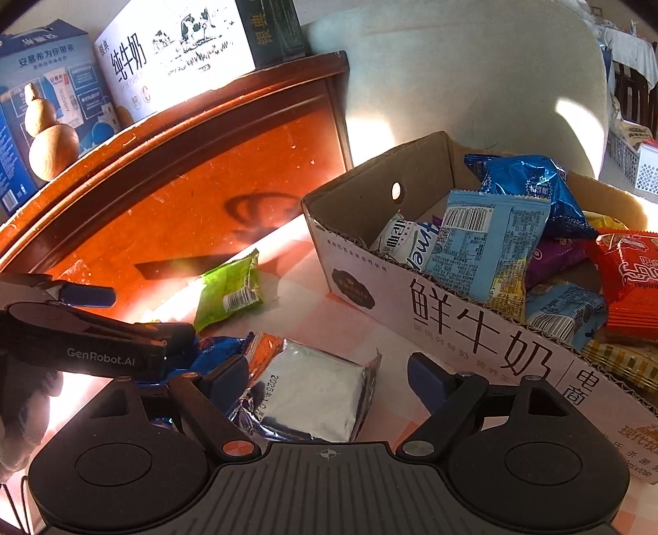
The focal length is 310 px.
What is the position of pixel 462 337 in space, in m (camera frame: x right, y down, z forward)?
(0.067, 0.026, 0.144)

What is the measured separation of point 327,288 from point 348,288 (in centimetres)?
4.0

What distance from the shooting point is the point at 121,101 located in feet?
1.186

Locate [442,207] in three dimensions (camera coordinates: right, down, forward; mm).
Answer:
(112, -77, 283)

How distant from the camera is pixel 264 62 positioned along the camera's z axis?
10.49 inches

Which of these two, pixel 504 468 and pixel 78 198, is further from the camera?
pixel 78 198

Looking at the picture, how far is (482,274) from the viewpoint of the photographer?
149 millimetres

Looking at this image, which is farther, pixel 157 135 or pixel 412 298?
pixel 157 135

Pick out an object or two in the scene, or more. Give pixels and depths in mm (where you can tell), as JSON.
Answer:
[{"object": "green packet", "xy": [228, 290], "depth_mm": 259}, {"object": "wooden gourd", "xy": [52, 142]}, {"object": "cardboard box", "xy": [473, 325], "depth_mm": 131}, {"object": "silver foil packet", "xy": [313, 391]}]

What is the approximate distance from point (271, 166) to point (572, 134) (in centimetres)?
30.7

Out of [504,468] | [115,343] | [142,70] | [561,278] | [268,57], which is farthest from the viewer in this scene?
[142,70]

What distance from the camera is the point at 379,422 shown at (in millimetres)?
159

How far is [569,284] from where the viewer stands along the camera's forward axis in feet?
0.500

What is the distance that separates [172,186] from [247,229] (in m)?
0.103

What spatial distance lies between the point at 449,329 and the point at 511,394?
2.96 inches

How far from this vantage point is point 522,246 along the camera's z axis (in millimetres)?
140

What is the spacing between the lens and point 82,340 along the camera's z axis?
0.101 metres

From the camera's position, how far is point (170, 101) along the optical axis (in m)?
0.333
